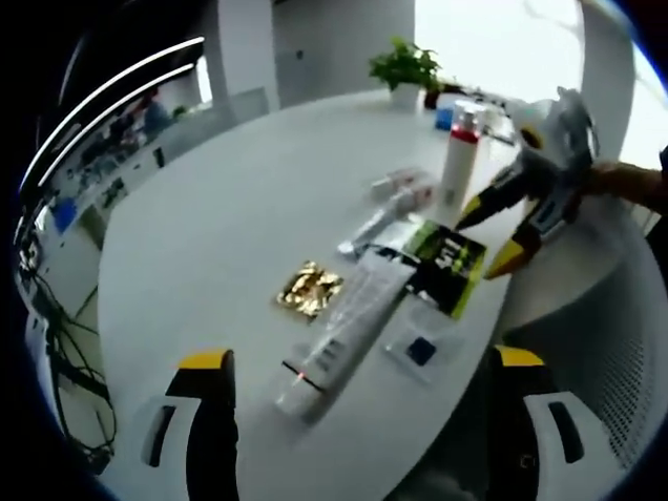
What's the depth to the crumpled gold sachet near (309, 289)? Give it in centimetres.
It's 23.8 centimetres away.

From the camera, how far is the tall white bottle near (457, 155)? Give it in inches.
9.2 inches.

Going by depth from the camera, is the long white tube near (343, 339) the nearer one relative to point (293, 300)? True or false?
True

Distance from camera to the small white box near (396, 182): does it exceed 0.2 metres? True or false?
True

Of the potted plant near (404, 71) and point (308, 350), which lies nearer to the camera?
That's point (308, 350).

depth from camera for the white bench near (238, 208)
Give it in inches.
14.5 inches from the camera.

